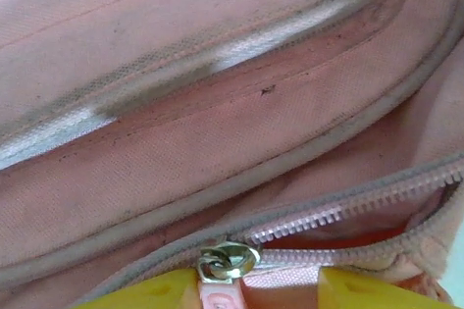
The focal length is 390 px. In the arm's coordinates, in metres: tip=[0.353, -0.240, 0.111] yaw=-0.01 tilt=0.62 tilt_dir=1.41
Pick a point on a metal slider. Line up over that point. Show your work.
Metal slider: at (229, 259)
Going straight down, the gripper lands at: (256, 281)
Error right in the picture ≈ -0.008 m
Error up in the picture ≈ 0.008 m
Picture right, in the arm's axes = (cos(yaw), sin(yaw)) = (cos(-0.01), sin(-0.01)) = (1.000, -0.010)
Picture up, in the arm's axes = (-sin(yaw), cos(yaw)) = (0.010, 1.000)
Move = error right × picture right + error up × picture up = -0.008 × (1.000, -0.010) + 0.008 × (0.010, 1.000) = (-0.008, 0.008) m
Goal = tip + move = (0.353, -0.240) + (-0.008, 0.008) = (0.345, -0.232) m
Distance to move = √((-0.008)² + 0.008²) = 0.011 m
Lined up before the move (within 0.02 m)? 0.011 < 0.02, so yes
